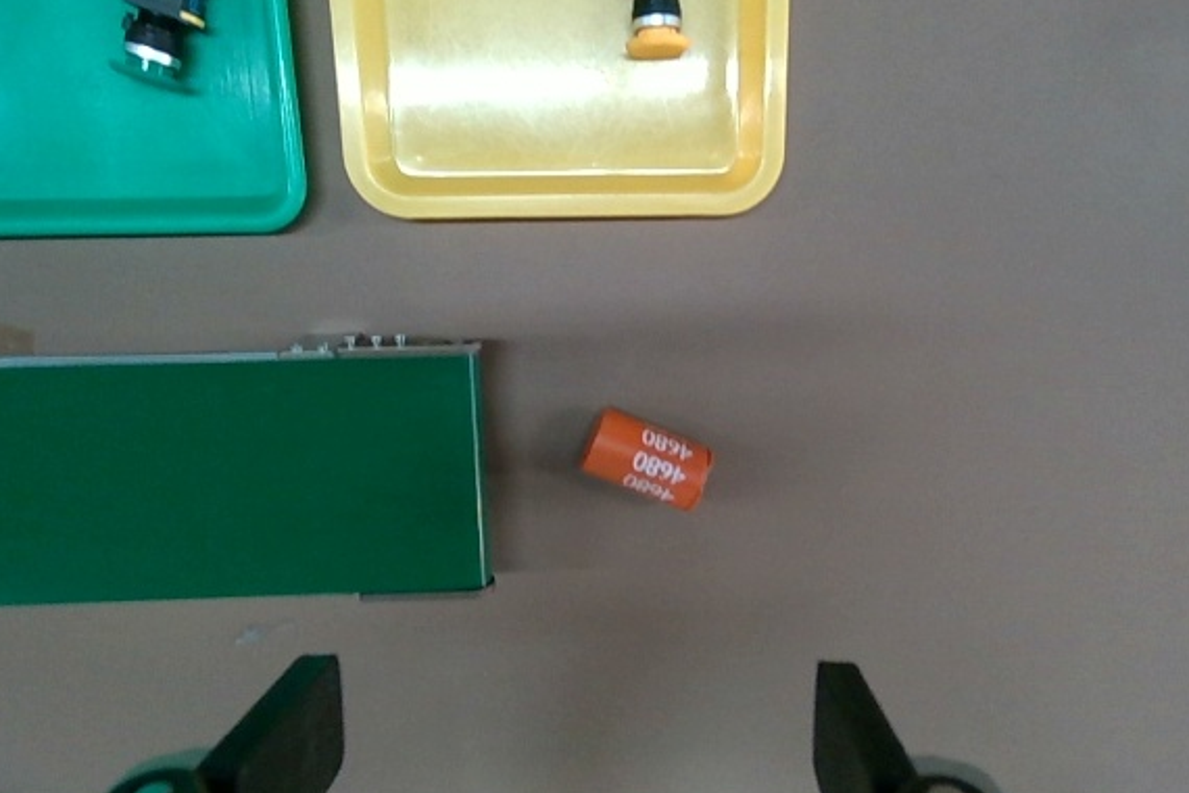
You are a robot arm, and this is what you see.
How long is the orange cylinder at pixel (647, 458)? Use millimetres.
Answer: 81 mm.
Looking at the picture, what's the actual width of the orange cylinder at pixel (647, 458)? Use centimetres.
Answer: 4.5 cm.
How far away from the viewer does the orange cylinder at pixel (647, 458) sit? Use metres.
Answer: 0.521 m.
